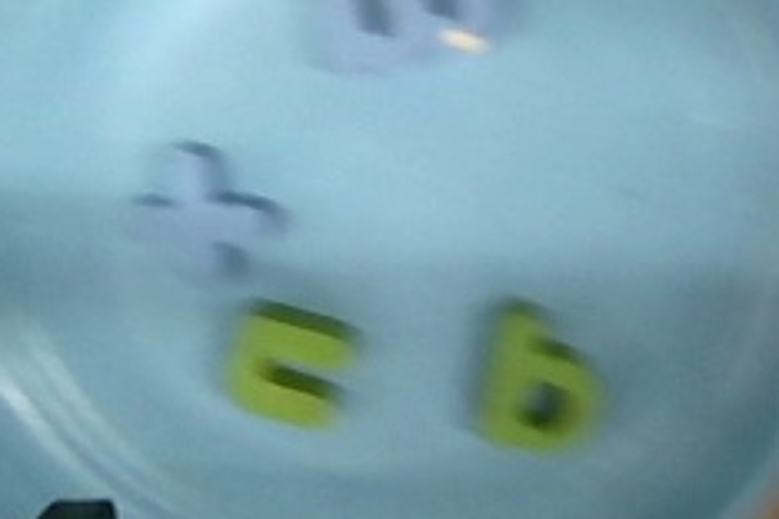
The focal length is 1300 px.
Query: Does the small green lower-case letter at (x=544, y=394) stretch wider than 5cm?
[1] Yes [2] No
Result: [2]
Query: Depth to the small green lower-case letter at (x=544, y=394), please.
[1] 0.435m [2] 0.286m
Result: [2]
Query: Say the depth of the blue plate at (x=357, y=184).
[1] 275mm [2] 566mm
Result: [1]
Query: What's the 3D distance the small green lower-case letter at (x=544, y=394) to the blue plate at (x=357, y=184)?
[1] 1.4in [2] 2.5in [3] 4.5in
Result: [2]
